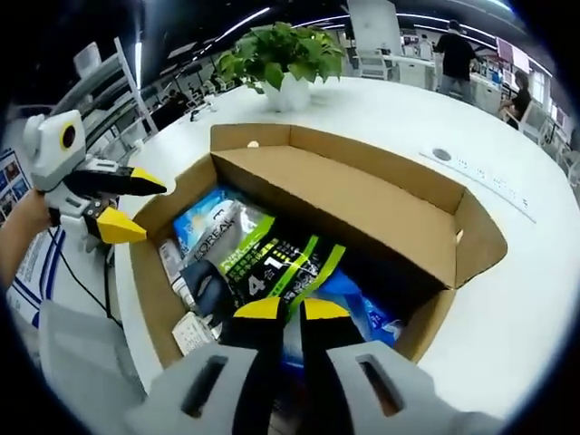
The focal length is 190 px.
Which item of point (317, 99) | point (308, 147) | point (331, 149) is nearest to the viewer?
point (331, 149)

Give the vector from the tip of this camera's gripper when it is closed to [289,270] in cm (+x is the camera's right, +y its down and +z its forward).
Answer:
(-1.2, -1.5, 0.5)

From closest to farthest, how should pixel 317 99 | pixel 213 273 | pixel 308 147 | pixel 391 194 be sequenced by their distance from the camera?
pixel 213 273
pixel 391 194
pixel 308 147
pixel 317 99

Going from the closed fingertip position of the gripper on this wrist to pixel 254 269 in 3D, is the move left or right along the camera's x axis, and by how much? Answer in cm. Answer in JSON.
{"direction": "left", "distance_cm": 4.0}

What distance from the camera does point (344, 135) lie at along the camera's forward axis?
14.08 inches

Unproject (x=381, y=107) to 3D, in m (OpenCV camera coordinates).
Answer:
(0.259, -0.303, 0.435)

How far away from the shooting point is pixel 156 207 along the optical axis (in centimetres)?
21.0

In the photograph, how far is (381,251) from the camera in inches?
4.02

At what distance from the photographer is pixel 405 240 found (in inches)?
4.06

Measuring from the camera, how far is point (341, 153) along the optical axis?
0.264 metres

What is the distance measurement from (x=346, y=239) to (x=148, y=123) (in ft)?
8.034

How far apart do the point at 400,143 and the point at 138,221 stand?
17.71 inches

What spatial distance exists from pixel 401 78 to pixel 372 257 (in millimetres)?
3098

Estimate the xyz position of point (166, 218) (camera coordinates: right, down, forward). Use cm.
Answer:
(-17.4, 0.6, 22.7)

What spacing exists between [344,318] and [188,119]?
1.325m

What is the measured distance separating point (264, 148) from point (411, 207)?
0.226 metres

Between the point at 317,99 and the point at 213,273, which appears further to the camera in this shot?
the point at 317,99

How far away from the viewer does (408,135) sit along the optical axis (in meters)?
0.318

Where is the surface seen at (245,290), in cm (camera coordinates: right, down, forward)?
(-3.4, 5.8, 13.4)

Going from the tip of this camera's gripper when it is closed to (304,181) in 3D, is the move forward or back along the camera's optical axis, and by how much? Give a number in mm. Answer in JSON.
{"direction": "forward", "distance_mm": 41}

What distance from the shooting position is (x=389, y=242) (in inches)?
3.88

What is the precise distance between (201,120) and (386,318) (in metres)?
1.042

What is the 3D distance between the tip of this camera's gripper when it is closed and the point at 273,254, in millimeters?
42

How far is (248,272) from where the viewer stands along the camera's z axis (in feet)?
0.478

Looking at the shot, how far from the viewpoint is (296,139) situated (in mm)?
317

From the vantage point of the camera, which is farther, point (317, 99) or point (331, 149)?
point (317, 99)

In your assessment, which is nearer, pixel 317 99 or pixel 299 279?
pixel 299 279
